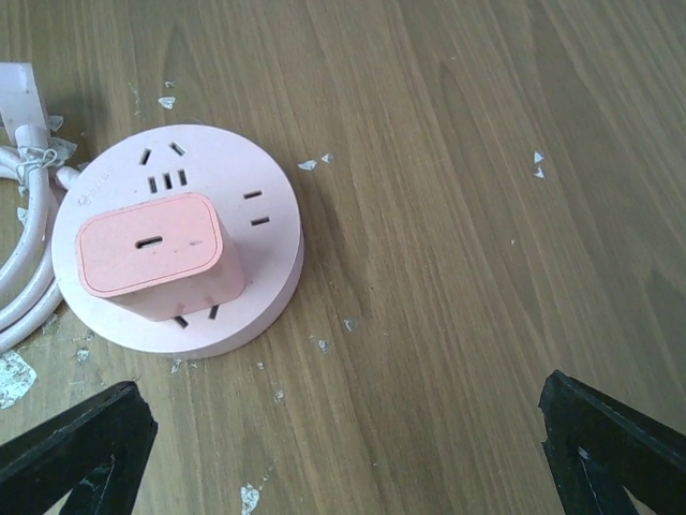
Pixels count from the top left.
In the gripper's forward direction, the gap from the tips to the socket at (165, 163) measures 10.9 centimeters.
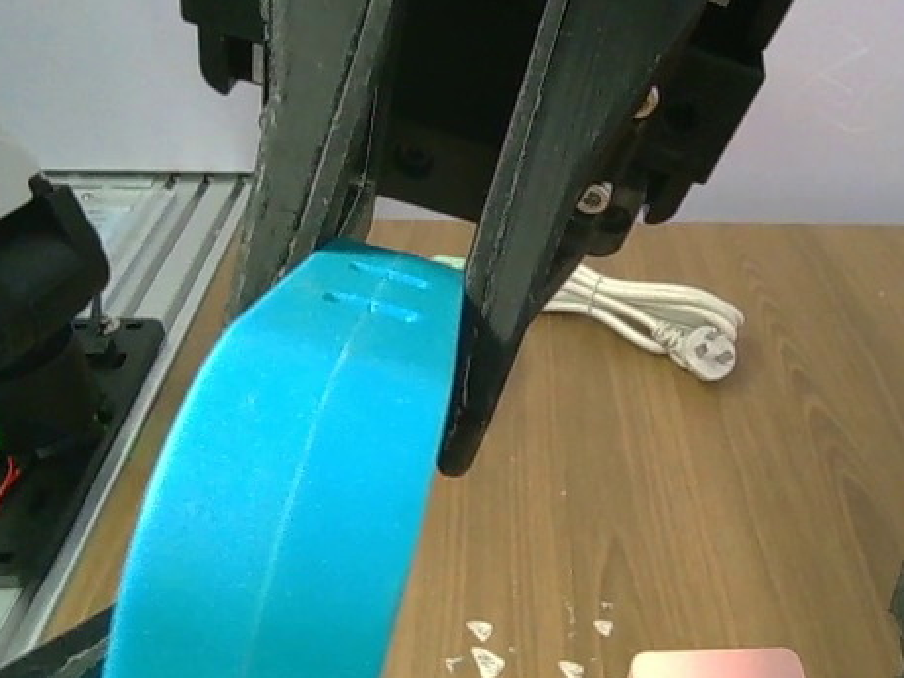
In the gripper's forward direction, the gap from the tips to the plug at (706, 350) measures 35.9 centimeters.
